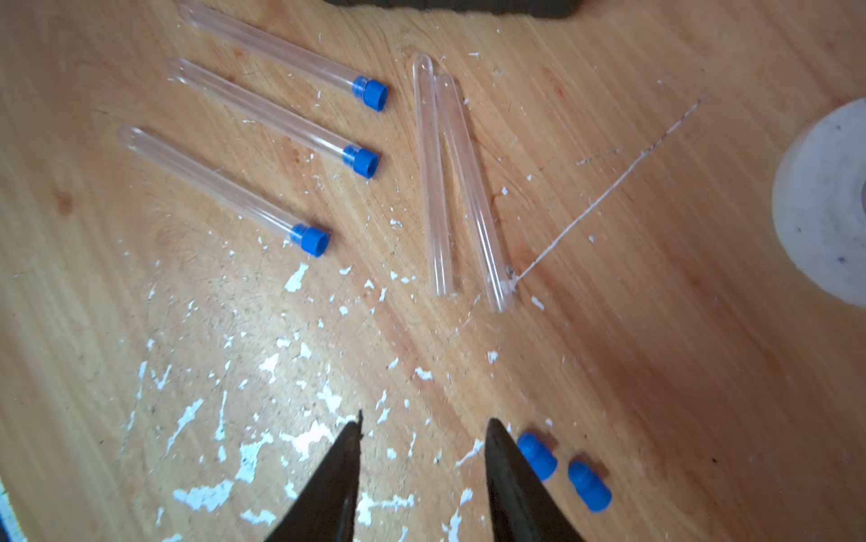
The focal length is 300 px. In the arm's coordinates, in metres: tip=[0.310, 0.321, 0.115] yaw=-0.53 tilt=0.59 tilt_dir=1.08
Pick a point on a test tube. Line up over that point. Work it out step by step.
Test tube: pixel (248, 204)
Spot straight below the gripper: (430, 370)
Gap right in the picture: about -0.125 m
Gap up in the picture: about 0.103 m
Picture right, in the arm's axes = (cos(yaw), sin(yaw)) = (cos(-0.53), sin(-0.53)) = (0.863, -0.506)
Picture up, in the arm's axes = (-sin(yaw), cos(yaw)) = (0.506, 0.863)
Move = gap right * picture right + gap up * picture up = -0.125 * (0.863, -0.506) + 0.103 * (0.506, 0.863) = (-0.056, 0.152) m
New position = tip + move = (0.310, 0.321) + (-0.056, 0.152) = (0.254, 0.473) m
Distance to move = sqrt((-0.056)^2 + 0.152^2) = 0.162 m
Lined up already (within 0.02 m)? 0.162 >= 0.02, so no
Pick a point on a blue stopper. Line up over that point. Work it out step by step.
Blue stopper: pixel (593, 492)
Spot straight below the gripper: (430, 370)
Gap right in the picture: about 0.094 m
Gap up in the picture: about -0.059 m
Picture right, in the arm's axes = (cos(yaw), sin(yaw)) = (cos(-0.53), sin(-0.53)) = (0.863, -0.506)
Picture up, in the arm's axes = (-sin(yaw), cos(yaw)) = (0.506, 0.863)
Move = gap right * picture right + gap up * picture up = 0.094 * (0.863, -0.506) + (-0.059) * (0.506, 0.863) = (0.051, -0.098) m
New position = tip + move = (0.310, 0.321) + (0.051, -0.098) = (0.361, 0.223) m
Distance to move = sqrt(0.051^2 + (-0.098)^2) = 0.110 m
Lined up already (within 0.02 m)? 0.110 >= 0.02, so no
